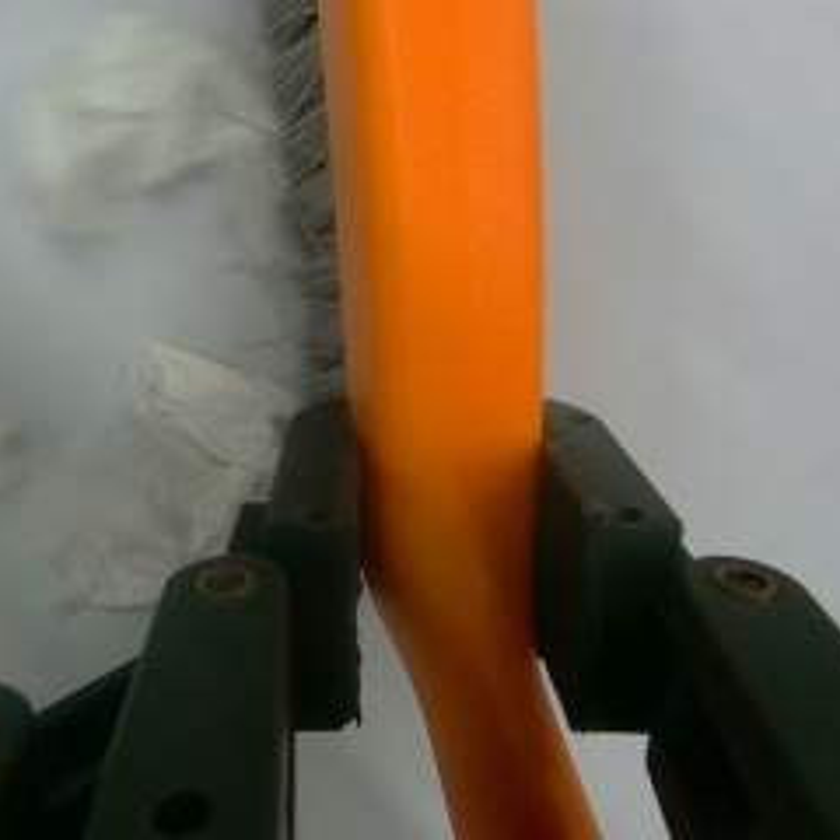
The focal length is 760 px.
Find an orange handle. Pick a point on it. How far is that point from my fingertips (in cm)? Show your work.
Where the fingertips would meet: pixel (429, 463), depth ≈ 11.2 cm
Orange handle: pixel (428, 61), depth ≈ 8.0 cm
Ahead = object depth - fingertip depth = 8.0 - 11.2 = -3.2 cm
Right of the fingertips ≈ -0.3 cm
Down from the fingertips ≈ -4.4 cm
Total distance = √(ahead² + right² + down²) = √((-3.2)² + (-0.3)² + (-4.4)²) = 5.4 cm
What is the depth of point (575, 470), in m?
0.084
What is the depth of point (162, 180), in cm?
15.3
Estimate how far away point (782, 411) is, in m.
0.172
